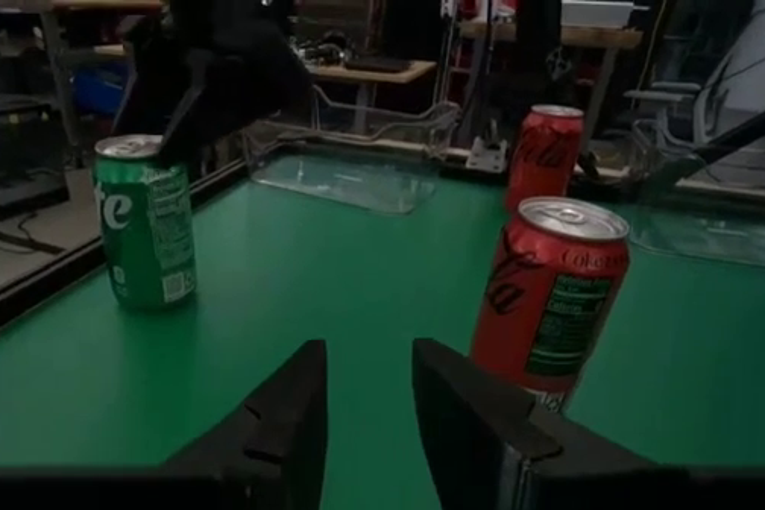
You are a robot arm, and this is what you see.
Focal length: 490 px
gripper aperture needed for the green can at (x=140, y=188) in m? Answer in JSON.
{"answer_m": 0.062}
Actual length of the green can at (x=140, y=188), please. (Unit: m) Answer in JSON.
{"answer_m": 0.128}
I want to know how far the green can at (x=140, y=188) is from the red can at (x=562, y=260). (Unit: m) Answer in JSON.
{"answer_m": 0.262}
